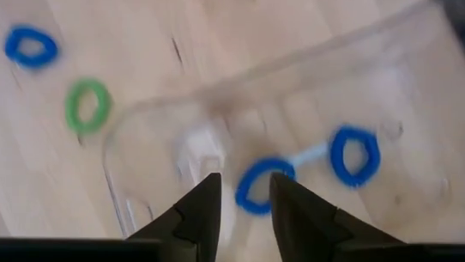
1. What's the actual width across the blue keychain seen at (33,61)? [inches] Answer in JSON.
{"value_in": 1.6}
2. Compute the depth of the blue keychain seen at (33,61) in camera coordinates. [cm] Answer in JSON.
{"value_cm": 28.4}
